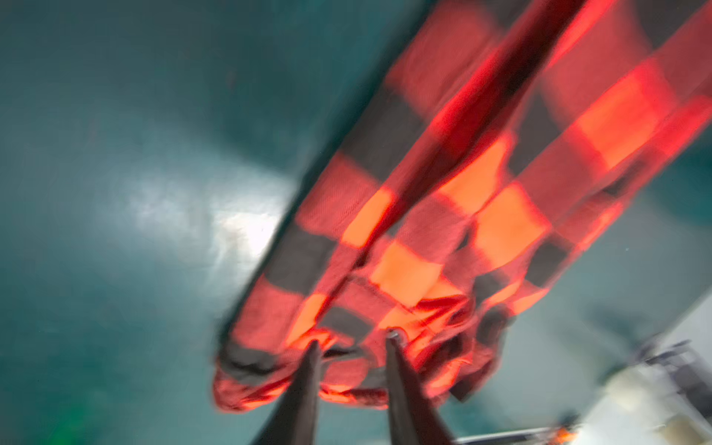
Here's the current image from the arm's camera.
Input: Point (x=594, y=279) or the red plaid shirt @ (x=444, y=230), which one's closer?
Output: the red plaid shirt @ (x=444, y=230)
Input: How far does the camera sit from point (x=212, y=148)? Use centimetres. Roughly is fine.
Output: about 12 cm
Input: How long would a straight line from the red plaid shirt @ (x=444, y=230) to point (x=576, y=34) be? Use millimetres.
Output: about 106 mm
